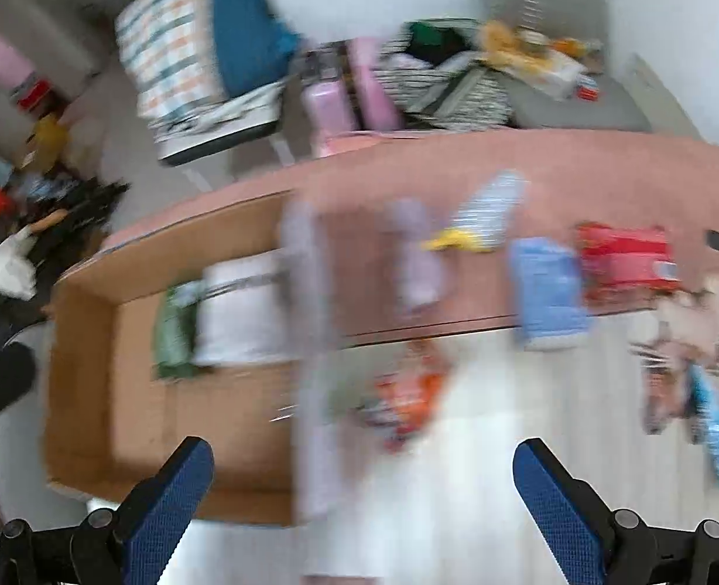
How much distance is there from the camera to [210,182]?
1460mm

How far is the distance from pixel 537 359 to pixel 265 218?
27.7 cm

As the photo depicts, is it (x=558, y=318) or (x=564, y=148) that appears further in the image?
(x=564, y=148)

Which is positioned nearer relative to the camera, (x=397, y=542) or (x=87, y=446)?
(x=397, y=542)

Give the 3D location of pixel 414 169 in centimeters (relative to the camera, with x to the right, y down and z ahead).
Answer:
(6.2, -14.1, 39.1)

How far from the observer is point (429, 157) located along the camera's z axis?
39.3cm

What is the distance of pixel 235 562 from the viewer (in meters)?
0.283

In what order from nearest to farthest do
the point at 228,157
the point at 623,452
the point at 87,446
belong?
the point at 623,452
the point at 87,446
the point at 228,157

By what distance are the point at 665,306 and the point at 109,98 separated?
145.84 inches

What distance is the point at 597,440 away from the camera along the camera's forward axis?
0.257m

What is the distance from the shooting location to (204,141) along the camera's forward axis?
3.101 feet

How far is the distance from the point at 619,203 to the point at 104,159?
2677 millimetres

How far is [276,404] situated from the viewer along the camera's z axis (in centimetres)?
32.6

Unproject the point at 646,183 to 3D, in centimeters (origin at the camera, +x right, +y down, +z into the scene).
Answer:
(35.0, -14.8, 32.6)

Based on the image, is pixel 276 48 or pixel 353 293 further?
pixel 276 48

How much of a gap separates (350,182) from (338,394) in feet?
0.771

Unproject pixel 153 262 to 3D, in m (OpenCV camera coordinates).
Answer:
(-0.228, -0.039, 0.355)

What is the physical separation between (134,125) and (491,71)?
2.235m

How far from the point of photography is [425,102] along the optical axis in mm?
839

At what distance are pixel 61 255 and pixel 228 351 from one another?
1.799 meters

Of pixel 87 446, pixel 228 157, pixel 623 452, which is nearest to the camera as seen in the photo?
pixel 623 452

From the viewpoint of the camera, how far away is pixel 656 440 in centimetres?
23.8

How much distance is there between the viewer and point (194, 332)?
34.9cm
